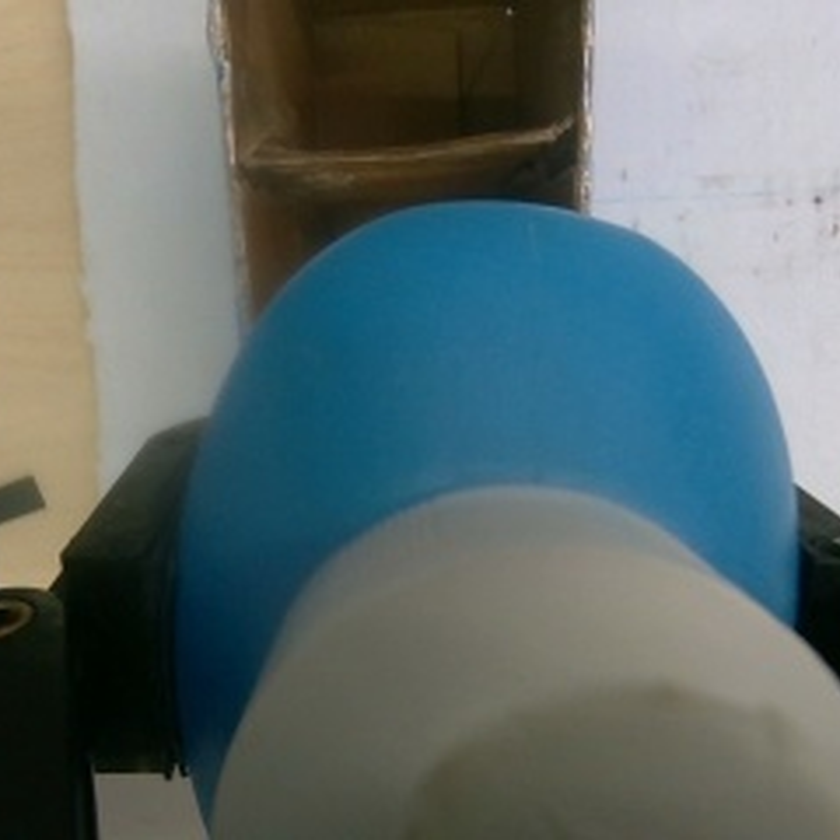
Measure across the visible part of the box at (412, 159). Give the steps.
Physical size ≈ 10.4 cm
Endpoints: (229, 159), (582, 159)
Size in pixels = 582 - 229 = 353 px
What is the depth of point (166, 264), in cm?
40.6
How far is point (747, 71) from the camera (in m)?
0.360
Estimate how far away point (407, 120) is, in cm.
37.2
